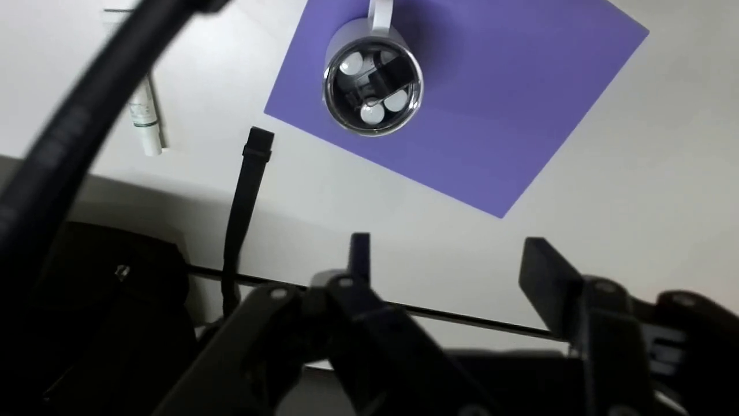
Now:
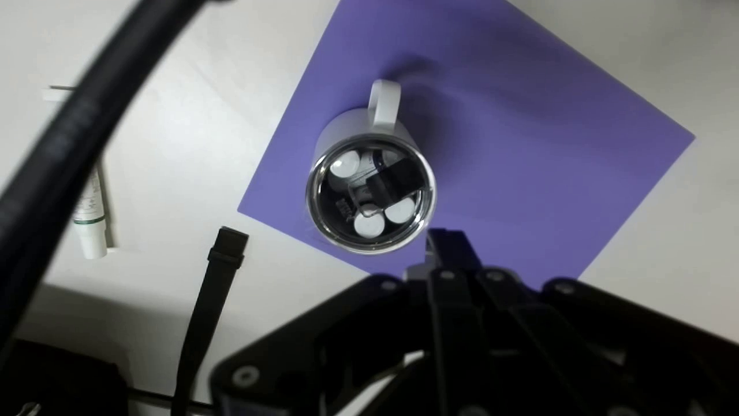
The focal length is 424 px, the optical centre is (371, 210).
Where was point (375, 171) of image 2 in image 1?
[374, 68]
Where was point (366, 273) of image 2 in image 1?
[367, 160]
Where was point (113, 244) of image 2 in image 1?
[165, 144]
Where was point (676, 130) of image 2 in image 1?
[632, 26]
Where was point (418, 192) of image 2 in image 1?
[409, 84]
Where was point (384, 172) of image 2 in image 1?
[382, 69]
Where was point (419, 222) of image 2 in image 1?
[411, 109]
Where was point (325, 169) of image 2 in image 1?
[336, 68]
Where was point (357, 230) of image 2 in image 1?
[362, 118]
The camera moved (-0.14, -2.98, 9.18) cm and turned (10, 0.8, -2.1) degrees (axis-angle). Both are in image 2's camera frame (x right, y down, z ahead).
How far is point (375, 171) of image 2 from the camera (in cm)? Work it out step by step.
In image 1: (374, 68)
Lens distortion: small
Corrected for the turn = (374, 68) rotated by (-10, -0.8, 2.1) degrees = (372, 147)
Shift in y = 147 - 171 = -24 px
Pixels from centre = 147 - 210 = -63 px
Depth = (focal length × move down - pixels from centre × move ahead) / shift = (424 × (-2.98) - (-63) × 9.18) / (-24) = (-1263.52 - (-578.34)) / (-24) = -685.18 / (-24) = 28.5 cm
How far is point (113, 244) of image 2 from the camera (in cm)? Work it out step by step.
In image 1: (165, 144)
Lens distortion: small
Corrected for the turn = (165, 144) rotated by (-10, -0.8, 2.1) degrees = (162, 211)
Shift in x = 162 - 113 = 49 px
Pixels from centre = 162 - 371 = -209 px
Depth = (focal length × move right - pixels from centre × move ahead) / shift = (424 × (-0.14) - (-209) × 9.18) / 49 = (-59.36 - (-1918.62)) / 49 = 1859.26 / 49 = 37.9 cm
